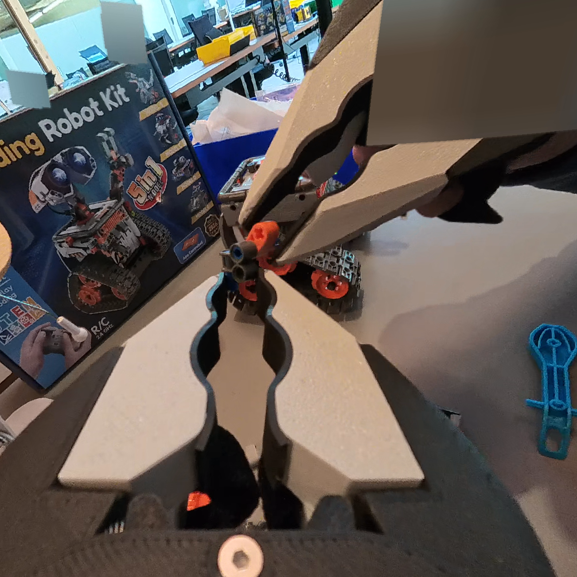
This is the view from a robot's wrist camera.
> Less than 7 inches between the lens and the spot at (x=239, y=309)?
no
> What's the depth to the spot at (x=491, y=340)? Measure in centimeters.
roughly 28.7 centimeters
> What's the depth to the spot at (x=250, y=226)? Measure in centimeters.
roughly 14.4 centimeters
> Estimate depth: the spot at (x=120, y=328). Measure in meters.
roughly 0.402 meters
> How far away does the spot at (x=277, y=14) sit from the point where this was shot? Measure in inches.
roughly 111.7 inches
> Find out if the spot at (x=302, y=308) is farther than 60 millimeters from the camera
yes
